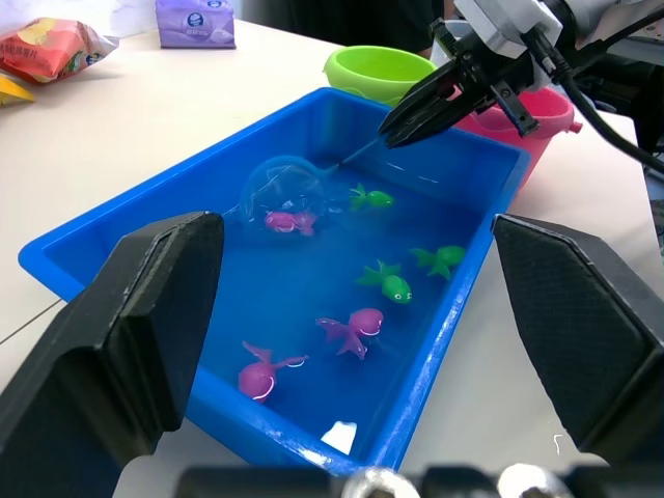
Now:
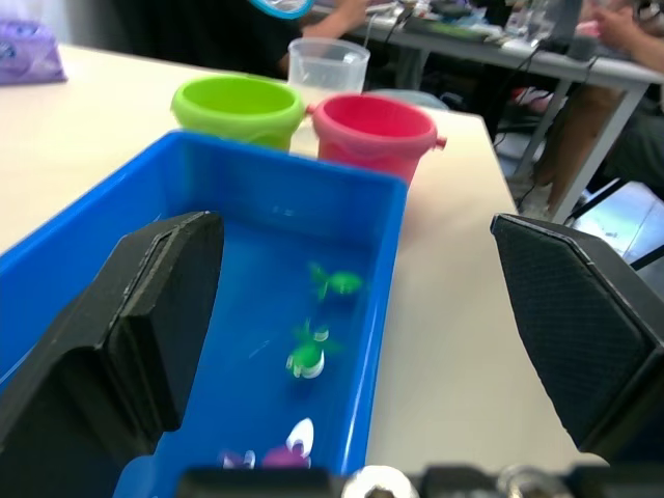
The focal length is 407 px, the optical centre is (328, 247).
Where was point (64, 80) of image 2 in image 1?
[234, 48]
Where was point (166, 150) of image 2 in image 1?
[316, 102]
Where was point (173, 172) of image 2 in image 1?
[318, 123]
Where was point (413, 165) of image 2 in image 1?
[543, 144]
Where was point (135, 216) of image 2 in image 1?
[283, 153]
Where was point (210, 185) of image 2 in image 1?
[346, 138]
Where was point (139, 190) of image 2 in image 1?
[290, 131]
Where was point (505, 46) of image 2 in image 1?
out of view
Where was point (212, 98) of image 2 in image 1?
[359, 65]
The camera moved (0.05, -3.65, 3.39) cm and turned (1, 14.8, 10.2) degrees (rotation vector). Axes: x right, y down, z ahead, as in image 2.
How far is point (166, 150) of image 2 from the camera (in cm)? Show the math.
In image 1: (316, 102)
Lens distortion: small
With the camera's turn undone = (316, 102) rotated by (-1, -14.8, -10.2) degrees = (182, 117)
Disparity in y = 117 − 150 = -33 px
Pixels from centre = 117 − 247 = -130 px
Depth = (focal length × move down − pixels from centre × move ahead) / disparity = (407 × (-3.65) − (-130) × 3.39) / (-33) = (-1485.55 − (-440.7)) / (-33) = -1044.85 / (-33) = 31.7 cm
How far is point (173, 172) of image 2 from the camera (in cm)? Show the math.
In image 1: (318, 123)
Lens distortion: small
With the camera's turn undone = (318, 123) rotated by (-1, -14.8, -10.2) degrees = (188, 138)
Disparity in y = 138 − 172 = -34 px
Pixels from centre = 138 − 247 = -109 px
Depth = (focal length × move down − pixels from centre × move ahead) / disparity = (407 × (-3.65) − (-109) × 3.39) / (-34) = (-1485.55 − (-369.51)) / (-34) = -1116.04 / (-34) = 32.8 cm
